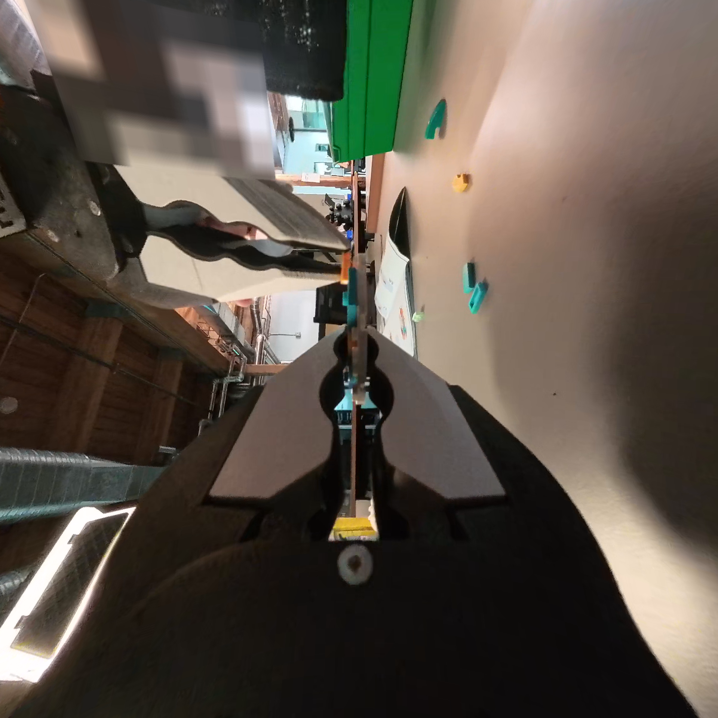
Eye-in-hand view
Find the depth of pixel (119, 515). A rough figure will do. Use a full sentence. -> The depth of pixel (119, 515) is 51cm.
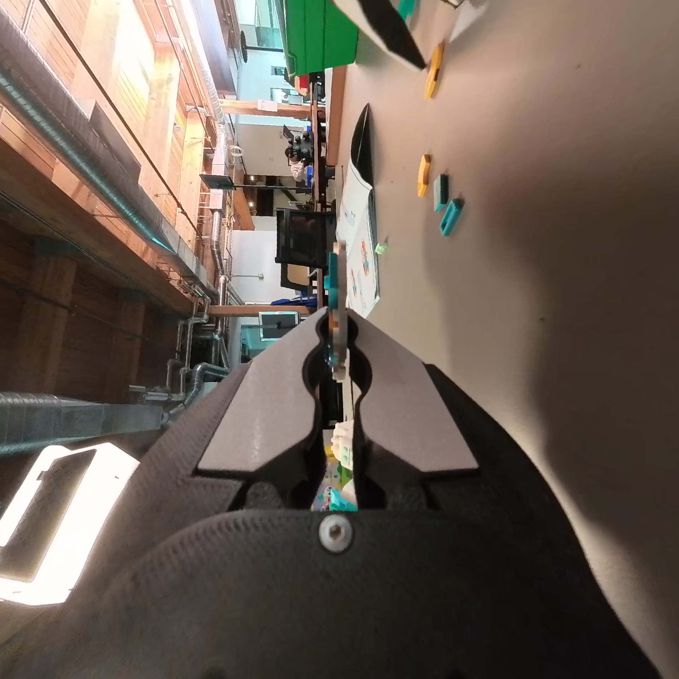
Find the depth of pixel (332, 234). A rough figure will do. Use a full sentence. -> The depth of pixel (332, 234) is 226cm.
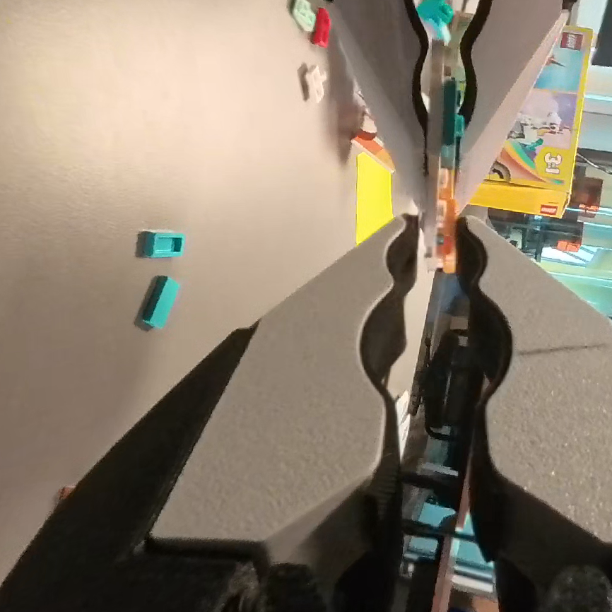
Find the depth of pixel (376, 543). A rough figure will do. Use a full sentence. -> The depth of pixel (376, 543) is 8cm.
